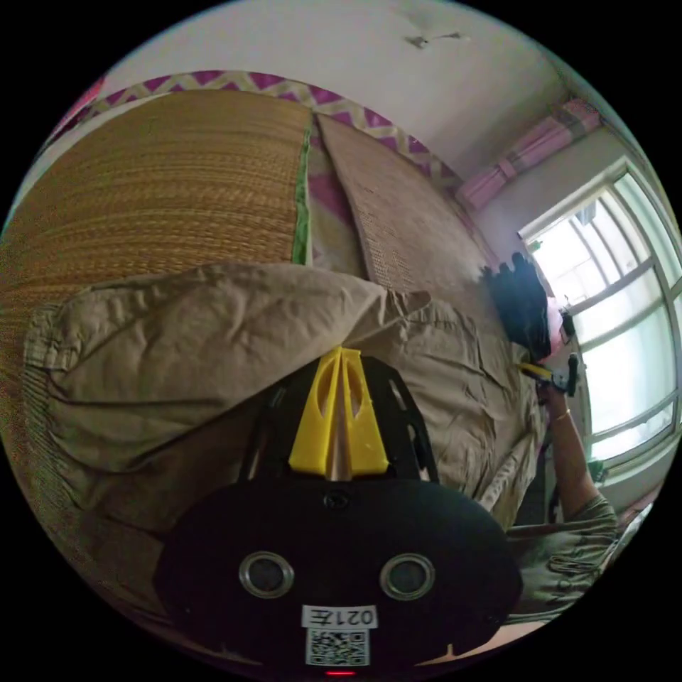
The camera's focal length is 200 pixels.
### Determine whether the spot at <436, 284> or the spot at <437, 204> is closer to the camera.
spot at <436, 284>

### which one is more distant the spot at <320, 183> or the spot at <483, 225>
spot at <483, 225>

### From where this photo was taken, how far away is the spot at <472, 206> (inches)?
54.2

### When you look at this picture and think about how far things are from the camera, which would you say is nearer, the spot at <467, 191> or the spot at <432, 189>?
spot at <432, 189>

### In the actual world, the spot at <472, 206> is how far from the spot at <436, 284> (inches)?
73.0

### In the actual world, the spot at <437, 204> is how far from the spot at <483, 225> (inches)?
42.0

